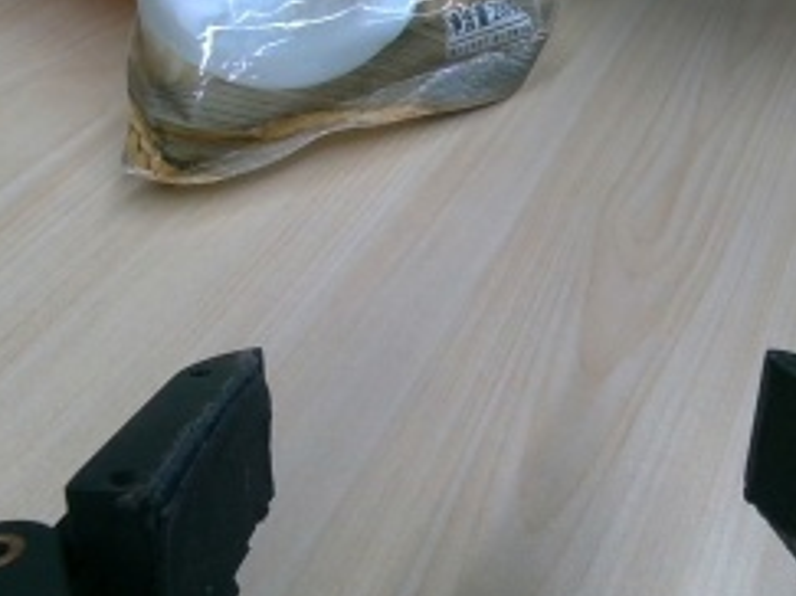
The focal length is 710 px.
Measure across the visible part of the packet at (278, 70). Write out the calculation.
Actual size ≈ 12.0 cm
Edges: (129, 70), (529, 70)
Size in the image = 529 − 129 = 400 px
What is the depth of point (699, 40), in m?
0.27
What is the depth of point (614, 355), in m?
0.18
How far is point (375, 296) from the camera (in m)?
0.18
